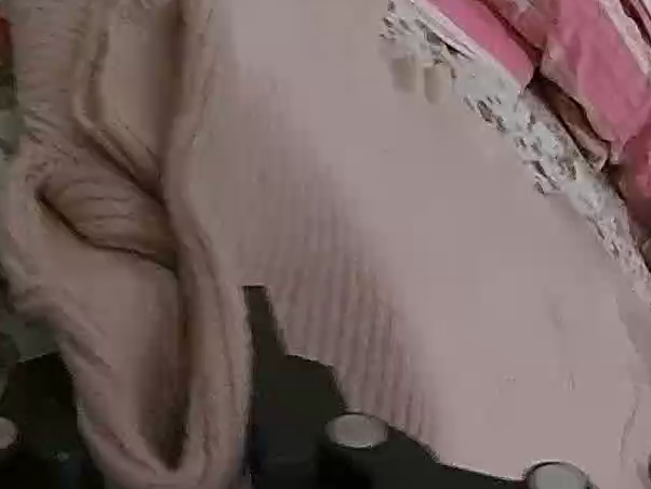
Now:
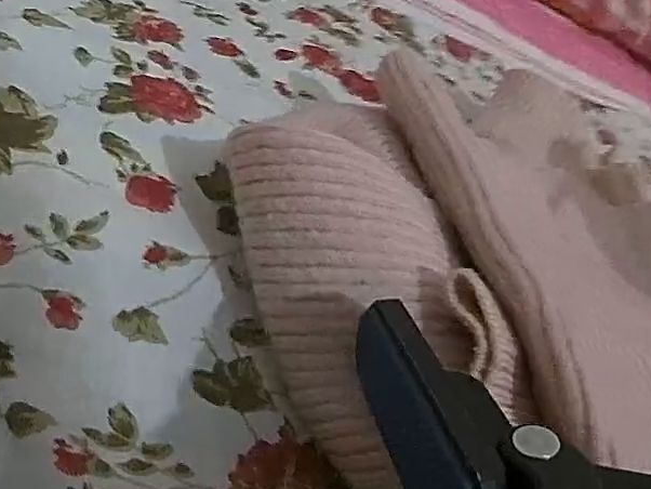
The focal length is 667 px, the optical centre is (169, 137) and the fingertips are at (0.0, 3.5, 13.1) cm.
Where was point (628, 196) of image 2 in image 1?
[426, 91]
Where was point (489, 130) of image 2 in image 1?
out of view
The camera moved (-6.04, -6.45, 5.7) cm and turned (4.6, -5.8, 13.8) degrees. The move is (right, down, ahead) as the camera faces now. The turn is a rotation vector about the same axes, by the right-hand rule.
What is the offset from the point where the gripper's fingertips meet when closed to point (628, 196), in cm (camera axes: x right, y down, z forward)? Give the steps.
Match in image 1: (426, 91)
Lens distortion: too large to triangulate
Depth ~ 25.5 cm
Right of the camera ~ 21.3 cm
Down from the camera ~ 2.7 cm
From the fingertips = (right, down, depth) - fingertips = (21.3, 2.7, 25.5) - (0.0, 3.5, 13.1) = (21.3, -0.8, 12.4) cm
Between the fingers? no
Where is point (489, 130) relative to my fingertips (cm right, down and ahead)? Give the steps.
Match in image 1: out of view, so can't triangulate
Depth ~ 24.5 cm
Right of the camera ~ 12.8 cm
Down from the camera ~ -0.3 cm
From the fingertips = (right, down, depth) - fingertips = (12.8, -0.3, 24.5) - (0.0, 3.5, 13.1) = (12.8, -3.8, 11.4) cm
Between the fingers? no
